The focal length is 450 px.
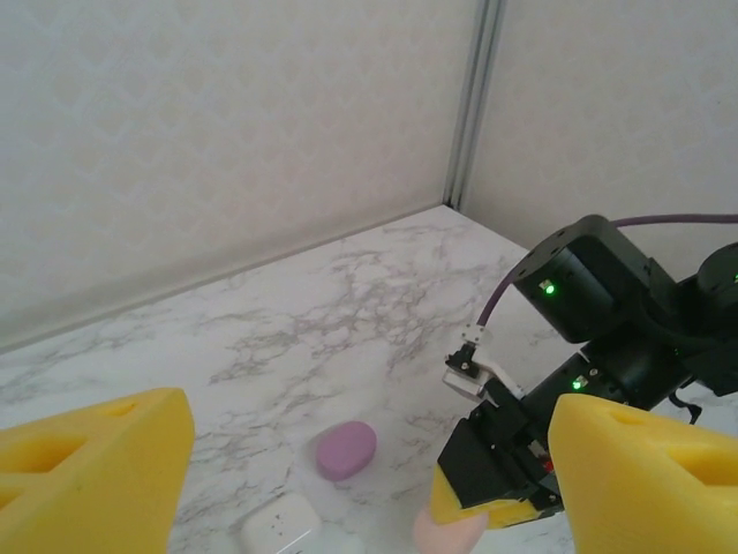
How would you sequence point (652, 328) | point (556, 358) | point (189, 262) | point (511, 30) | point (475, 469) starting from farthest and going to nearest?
point (511, 30), point (189, 262), point (556, 358), point (475, 469), point (652, 328)

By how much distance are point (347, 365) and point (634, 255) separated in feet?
1.078

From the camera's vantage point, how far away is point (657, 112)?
0.620 meters

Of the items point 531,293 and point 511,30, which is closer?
point 531,293

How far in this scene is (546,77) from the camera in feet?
2.379

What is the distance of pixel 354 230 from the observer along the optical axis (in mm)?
798

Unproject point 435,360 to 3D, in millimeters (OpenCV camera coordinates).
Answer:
(82, 101, 540)

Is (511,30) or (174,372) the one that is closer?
(174,372)

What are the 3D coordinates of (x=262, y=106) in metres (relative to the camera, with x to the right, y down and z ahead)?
(-0.135, -0.219, 0.580)

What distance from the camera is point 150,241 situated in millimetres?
578

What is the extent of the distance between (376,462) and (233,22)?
19.54 inches

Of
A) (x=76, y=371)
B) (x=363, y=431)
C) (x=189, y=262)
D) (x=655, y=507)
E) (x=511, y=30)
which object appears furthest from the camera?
(x=511, y=30)

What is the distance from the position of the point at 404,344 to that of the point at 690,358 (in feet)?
1.115

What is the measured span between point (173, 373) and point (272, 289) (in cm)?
18.3

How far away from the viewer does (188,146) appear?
544 mm

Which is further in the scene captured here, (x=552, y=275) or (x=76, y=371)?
(x=76, y=371)

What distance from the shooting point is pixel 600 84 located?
0.666 m

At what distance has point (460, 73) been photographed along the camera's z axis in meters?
0.790

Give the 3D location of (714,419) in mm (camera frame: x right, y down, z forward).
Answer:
(389, 160, 497)

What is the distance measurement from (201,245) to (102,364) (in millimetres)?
204

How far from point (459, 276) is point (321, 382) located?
297mm

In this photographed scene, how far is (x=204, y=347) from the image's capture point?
52.7 cm

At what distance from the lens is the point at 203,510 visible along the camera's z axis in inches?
14.73
